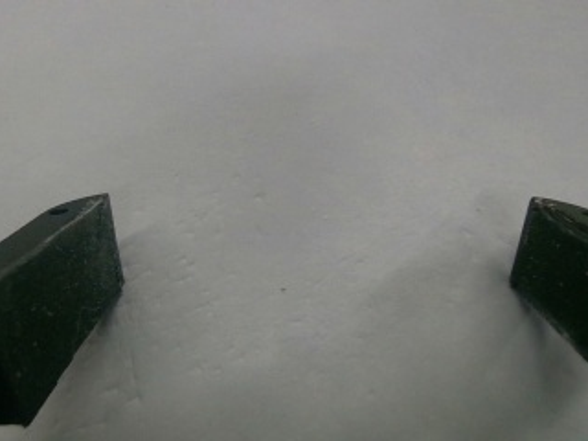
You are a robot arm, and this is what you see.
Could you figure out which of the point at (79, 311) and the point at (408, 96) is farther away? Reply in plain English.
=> Looking at the point at (79, 311) and the point at (408, 96), the one further back is the point at (408, 96).
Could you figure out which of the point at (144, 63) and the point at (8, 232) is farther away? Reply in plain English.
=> Looking at the point at (144, 63) and the point at (8, 232), the one further back is the point at (144, 63).
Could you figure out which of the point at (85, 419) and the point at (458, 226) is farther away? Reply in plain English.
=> Looking at the point at (85, 419) and the point at (458, 226), the one further back is the point at (458, 226).
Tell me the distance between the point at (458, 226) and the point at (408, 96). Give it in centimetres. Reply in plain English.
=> The distance of the point at (458, 226) from the point at (408, 96) is about 5.1cm.
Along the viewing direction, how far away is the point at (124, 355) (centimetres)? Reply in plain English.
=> Along the camera's viewing axis, the point at (124, 355) is 11.0cm out.
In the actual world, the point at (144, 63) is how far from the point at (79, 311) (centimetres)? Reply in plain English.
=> Taking depth into account, the point at (144, 63) and the point at (79, 311) are 10.3cm apart.
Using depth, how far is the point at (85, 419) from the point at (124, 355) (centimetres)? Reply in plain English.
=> In the real scene, the point at (85, 419) and the point at (124, 355) are separated by 1.8cm, point to point.
